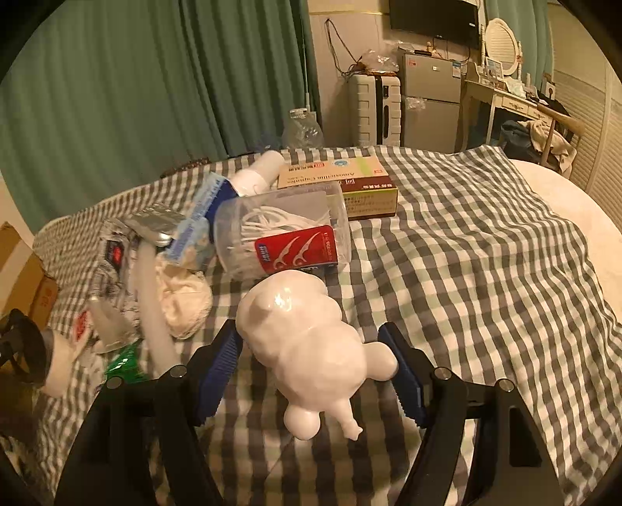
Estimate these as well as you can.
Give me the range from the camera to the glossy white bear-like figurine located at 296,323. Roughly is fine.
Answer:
approx. 9 cm
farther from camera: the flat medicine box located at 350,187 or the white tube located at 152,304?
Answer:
the flat medicine box
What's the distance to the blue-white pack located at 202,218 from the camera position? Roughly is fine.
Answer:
approx. 15 cm
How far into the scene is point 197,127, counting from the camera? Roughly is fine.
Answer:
approx. 148 cm
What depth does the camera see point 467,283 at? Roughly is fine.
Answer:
approx. 14 cm
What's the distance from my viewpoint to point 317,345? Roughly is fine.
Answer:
approx. 8 cm
